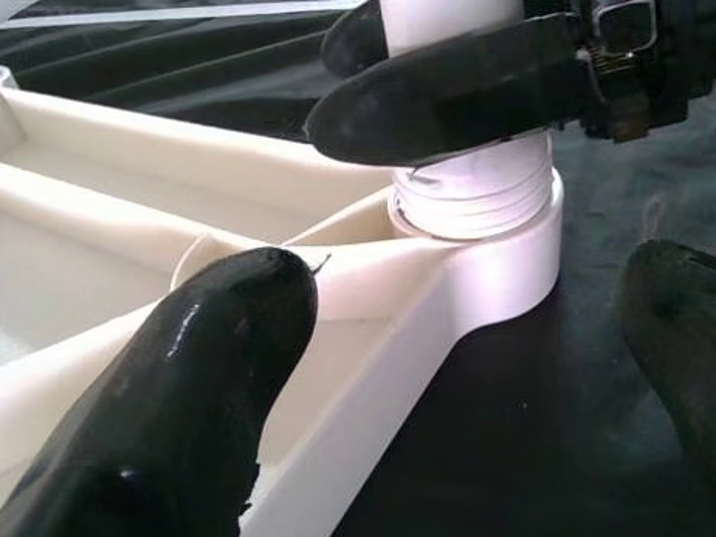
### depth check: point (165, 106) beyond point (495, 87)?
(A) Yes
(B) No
(A)

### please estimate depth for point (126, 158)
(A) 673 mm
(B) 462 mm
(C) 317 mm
(C)

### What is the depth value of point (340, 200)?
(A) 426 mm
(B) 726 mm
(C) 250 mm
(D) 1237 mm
(C)

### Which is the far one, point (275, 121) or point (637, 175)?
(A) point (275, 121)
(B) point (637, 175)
(A)

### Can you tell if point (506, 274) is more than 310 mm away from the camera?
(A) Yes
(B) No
(B)

